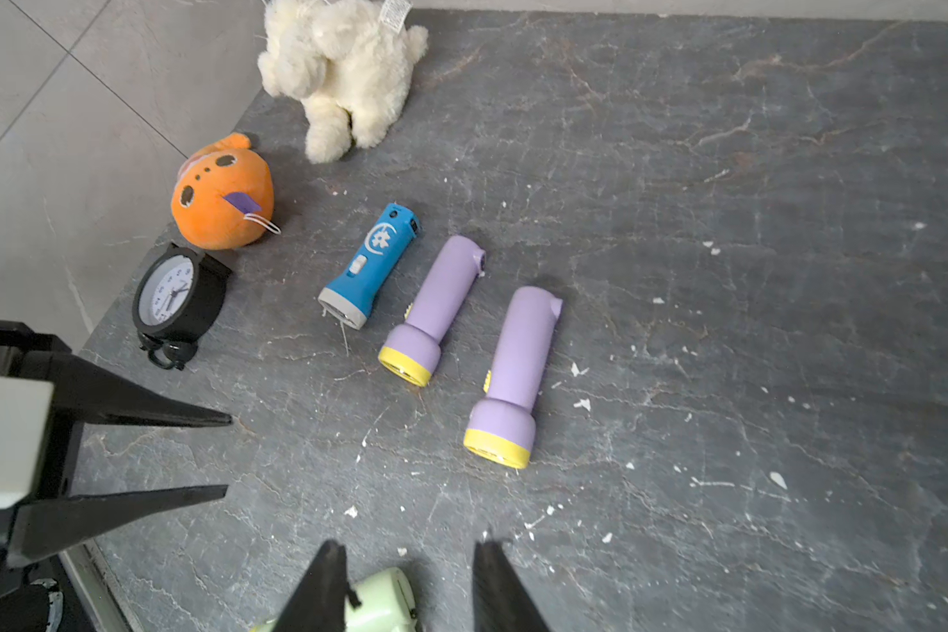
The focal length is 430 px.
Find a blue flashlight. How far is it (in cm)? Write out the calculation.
Pixel: (348, 294)
Endpoints: (335, 316), (414, 215)
Apparent size = √((414 - 335)² + (316 - 215)²) = 128 px
Physical size ≈ 11.4 cm
Distance = focal length · physical size / apparent size = 430 · 11.4 / 128 = 38.3 cm
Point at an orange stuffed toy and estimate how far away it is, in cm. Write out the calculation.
Pixel: (225, 188)
Endpoints: (172, 212), (270, 178)
Apparent size = √((270 - 172)² + (212 - 178)²) = 104 px
Physical size ≈ 10.8 cm
Distance = focal length · physical size / apparent size = 430 · 10.8 / 104 = 44.7 cm
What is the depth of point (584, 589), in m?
0.270
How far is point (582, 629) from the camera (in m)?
0.262
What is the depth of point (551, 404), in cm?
31.8
